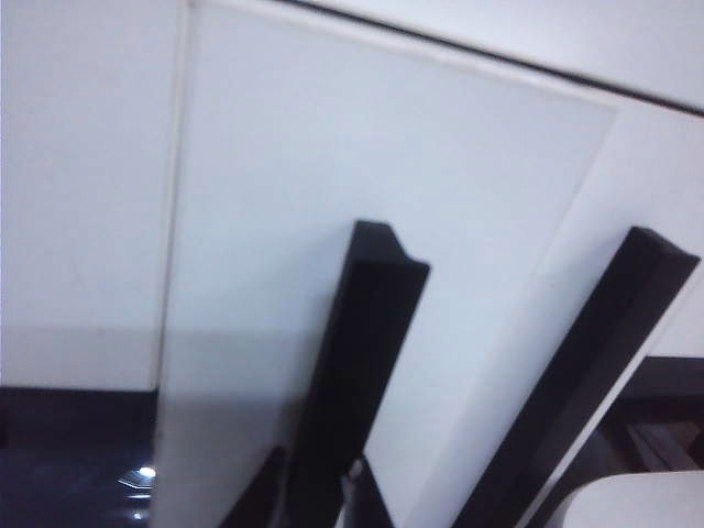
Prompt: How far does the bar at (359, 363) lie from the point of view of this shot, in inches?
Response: Roughly 3.6 in.

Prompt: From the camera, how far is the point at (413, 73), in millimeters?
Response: Roughly 85 mm.

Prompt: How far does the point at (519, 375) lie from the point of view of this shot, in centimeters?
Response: Roughly 12.8 cm.

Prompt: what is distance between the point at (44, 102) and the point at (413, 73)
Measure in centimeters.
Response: Roughly 6.0 cm.

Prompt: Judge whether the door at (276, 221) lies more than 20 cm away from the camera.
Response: No.

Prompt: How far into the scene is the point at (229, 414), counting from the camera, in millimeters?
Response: Roughly 112 mm.

